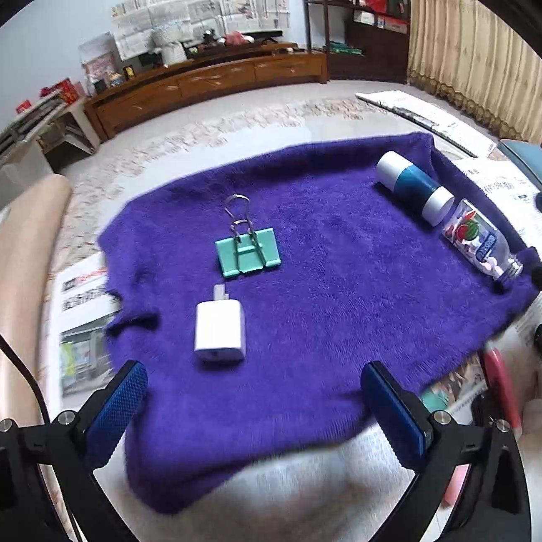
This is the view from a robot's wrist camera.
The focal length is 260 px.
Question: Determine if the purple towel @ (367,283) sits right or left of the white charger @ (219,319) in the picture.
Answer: Right

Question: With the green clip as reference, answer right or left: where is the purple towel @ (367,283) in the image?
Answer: Right

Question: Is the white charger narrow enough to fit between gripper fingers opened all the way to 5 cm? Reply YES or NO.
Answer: YES

